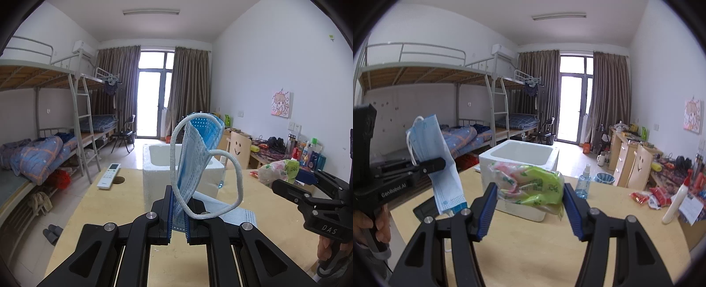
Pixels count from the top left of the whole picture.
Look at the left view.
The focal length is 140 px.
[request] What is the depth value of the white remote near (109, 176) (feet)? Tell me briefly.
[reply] About 1.5 ft.
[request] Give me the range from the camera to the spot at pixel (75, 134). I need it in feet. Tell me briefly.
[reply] Roughly 4.8 ft.
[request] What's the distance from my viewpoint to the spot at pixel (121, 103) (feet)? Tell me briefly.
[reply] Close to 10.4 ft.
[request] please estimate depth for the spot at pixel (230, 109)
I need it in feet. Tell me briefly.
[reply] 7.9 ft from the camera.
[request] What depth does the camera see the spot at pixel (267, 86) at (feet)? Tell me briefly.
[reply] The depth is 4.3 ft.
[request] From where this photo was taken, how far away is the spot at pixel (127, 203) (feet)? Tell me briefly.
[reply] Roughly 1.2 ft.
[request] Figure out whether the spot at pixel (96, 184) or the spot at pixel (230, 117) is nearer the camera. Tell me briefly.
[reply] The spot at pixel (96, 184), by the look of it.
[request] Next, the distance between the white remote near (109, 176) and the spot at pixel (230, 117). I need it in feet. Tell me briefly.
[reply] Around 8.0 ft, point to point.
